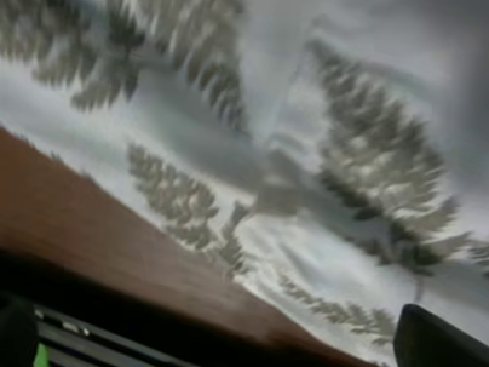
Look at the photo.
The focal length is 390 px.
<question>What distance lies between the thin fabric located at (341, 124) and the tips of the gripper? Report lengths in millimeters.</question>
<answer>approximately 78 mm</answer>
